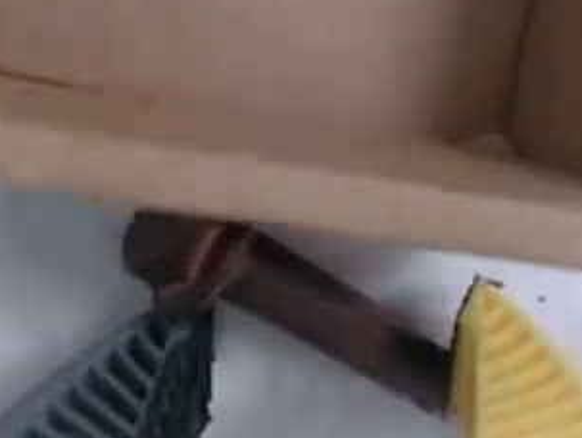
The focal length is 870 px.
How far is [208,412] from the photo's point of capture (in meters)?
0.118

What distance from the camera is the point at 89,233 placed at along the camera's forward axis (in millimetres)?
121

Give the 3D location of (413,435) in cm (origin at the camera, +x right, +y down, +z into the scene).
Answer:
(1.9, 3.4, 13.9)

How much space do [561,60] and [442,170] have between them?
36 millimetres

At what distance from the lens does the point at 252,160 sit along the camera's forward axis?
8.1cm

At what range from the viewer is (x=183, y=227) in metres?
0.111

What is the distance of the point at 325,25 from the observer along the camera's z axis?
0.406 ft

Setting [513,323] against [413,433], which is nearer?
[513,323]

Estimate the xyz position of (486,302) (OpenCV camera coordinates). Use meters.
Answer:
(0.026, 0.011, 0.118)

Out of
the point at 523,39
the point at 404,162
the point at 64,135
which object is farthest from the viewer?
the point at 523,39

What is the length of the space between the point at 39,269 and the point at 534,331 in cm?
6.7

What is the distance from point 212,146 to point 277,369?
0.057 meters

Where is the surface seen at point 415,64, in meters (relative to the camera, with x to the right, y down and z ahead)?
(0.018, -0.023, 0.128)

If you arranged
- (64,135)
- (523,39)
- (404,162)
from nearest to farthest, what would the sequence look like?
(64,135)
(404,162)
(523,39)

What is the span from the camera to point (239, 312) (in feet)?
0.424

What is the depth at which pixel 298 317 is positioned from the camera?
0.122 m

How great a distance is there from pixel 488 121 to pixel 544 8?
0.060 ft

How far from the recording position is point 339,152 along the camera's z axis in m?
0.097

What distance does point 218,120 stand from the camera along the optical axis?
10.4 centimetres

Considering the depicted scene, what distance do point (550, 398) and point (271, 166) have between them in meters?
0.045

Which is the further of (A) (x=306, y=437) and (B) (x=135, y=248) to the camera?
(A) (x=306, y=437)

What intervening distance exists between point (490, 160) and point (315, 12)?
0.032m

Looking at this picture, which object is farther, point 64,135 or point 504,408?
point 504,408
